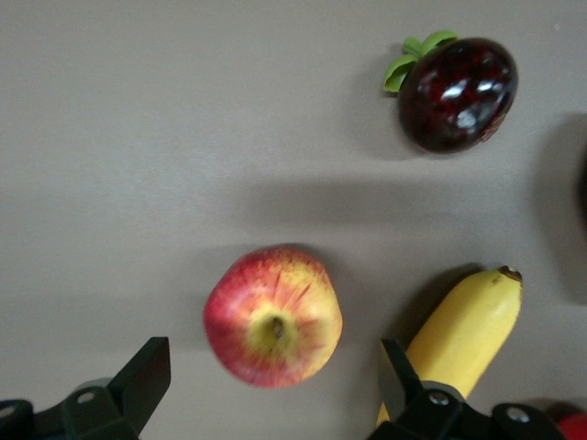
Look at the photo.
Turn this photo upside down. Is the gripper then to the left or right of the banana? Format: JSON -> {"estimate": "right"}
Rotate the picture so its left edge becomes the top. Is the banana now above or below the apple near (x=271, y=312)? Format: JSON -> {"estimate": "below"}
